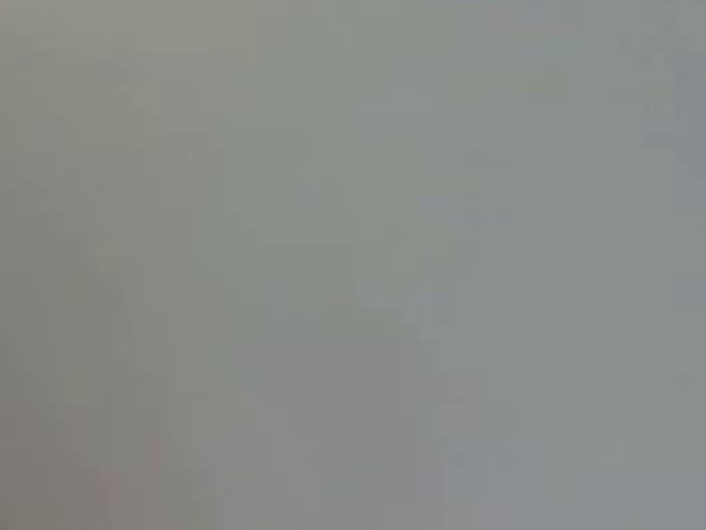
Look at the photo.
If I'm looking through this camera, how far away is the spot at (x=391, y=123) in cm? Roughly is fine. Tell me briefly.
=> From the viewpoint of this photo, the spot at (x=391, y=123) is 49 cm away.
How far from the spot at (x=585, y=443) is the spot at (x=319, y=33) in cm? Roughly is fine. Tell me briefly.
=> From the spot at (x=319, y=33) to the spot at (x=585, y=443) it is 20 cm.
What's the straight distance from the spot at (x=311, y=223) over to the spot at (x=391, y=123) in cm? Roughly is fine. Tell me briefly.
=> The estimated distance from the spot at (x=391, y=123) to the spot at (x=311, y=223) is 6 cm.
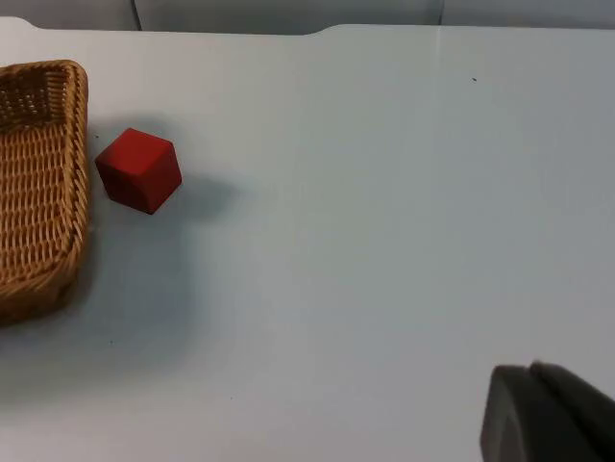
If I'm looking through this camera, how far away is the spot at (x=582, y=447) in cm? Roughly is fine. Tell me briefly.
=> From the viewpoint of this photo, the spot at (x=582, y=447) is 9 cm away.
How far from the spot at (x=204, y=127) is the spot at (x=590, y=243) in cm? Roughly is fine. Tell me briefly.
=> From the spot at (x=590, y=243) to the spot at (x=204, y=127) it is 39 cm.
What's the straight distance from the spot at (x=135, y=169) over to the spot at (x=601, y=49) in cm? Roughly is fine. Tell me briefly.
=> The estimated distance from the spot at (x=601, y=49) to the spot at (x=135, y=169) is 55 cm.
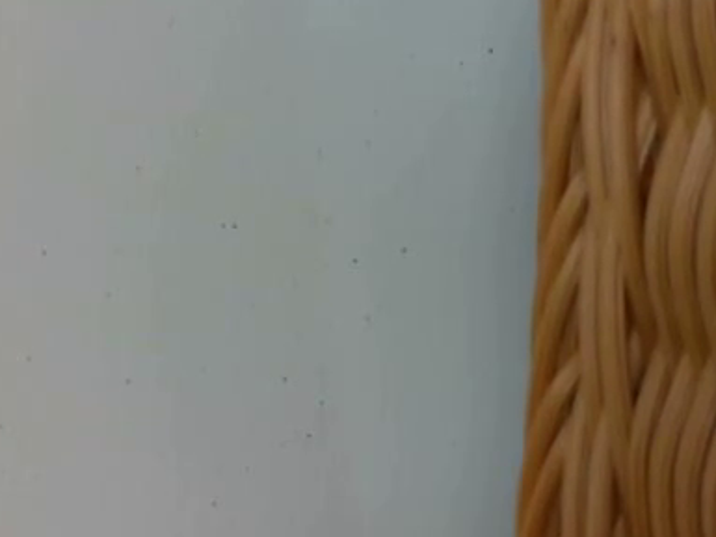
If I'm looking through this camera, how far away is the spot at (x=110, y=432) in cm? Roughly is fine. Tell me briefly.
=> From the viewpoint of this photo, the spot at (x=110, y=432) is 23 cm away.
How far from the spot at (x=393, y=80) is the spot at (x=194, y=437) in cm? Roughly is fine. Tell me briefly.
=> From the spot at (x=194, y=437) to the spot at (x=393, y=80) it is 9 cm.
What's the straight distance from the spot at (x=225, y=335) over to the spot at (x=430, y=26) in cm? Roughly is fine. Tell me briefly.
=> The estimated distance from the spot at (x=430, y=26) to the spot at (x=225, y=335) is 9 cm.
